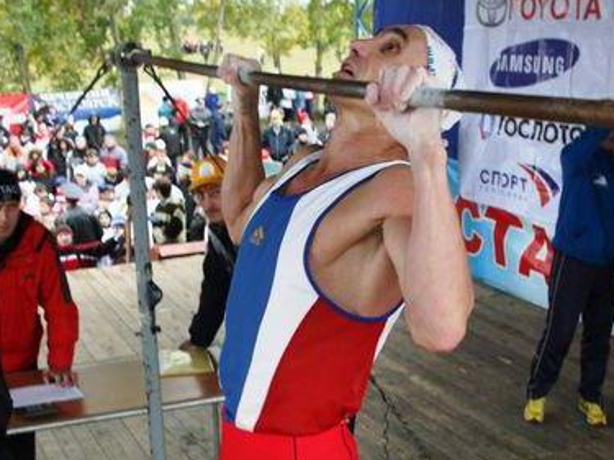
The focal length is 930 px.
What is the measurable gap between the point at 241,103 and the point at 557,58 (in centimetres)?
442

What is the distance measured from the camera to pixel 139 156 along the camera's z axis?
2.63m

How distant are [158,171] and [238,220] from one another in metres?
9.84

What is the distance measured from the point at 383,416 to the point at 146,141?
10.8m

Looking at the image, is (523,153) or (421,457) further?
(523,153)

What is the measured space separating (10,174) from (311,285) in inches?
73.1

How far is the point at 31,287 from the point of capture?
3.33 m

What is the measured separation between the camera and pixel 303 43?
2302cm

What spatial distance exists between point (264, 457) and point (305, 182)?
557 millimetres

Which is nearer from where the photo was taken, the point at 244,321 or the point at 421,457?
the point at 244,321

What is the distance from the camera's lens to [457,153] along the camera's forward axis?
23.7ft

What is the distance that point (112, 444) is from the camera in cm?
451

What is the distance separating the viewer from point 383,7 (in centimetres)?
757

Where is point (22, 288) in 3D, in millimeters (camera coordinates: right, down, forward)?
(-1026, 212, 3300)

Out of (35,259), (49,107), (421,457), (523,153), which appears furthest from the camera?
(49,107)

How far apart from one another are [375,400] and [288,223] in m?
3.45

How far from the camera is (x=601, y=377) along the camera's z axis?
463 centimetres

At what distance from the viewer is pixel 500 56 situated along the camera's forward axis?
262 inches

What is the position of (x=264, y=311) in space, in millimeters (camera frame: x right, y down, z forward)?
(-81, 156, 1764)

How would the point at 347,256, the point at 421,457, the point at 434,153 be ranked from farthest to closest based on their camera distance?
the point at 421,457, the point at 347,256, the point at 434,153

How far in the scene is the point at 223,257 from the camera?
11.5 feet

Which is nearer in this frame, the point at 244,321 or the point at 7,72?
the point at 244,321

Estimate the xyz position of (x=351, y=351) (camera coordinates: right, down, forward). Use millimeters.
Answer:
(84, 232, 1767)
